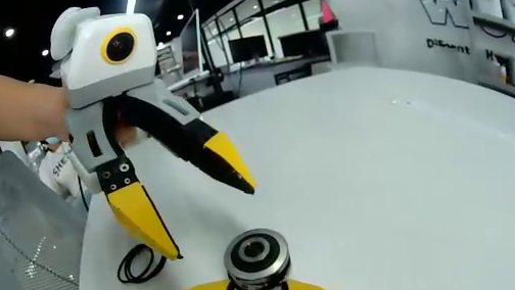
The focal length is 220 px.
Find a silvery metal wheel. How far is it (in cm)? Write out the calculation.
Location: (258, 261)
Edges: (228, 275), (287, 245)
Apparent span = √((287 − 228)² + (275 − 245)²) = 66 px
True span ≈ 4.0 cm
Distance from the camera = focal length × true span / apparent span = 220 × 4.0 / 66 = 13.3 cm
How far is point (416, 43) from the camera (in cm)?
136.7
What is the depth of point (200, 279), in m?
0.141
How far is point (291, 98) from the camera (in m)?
0.528
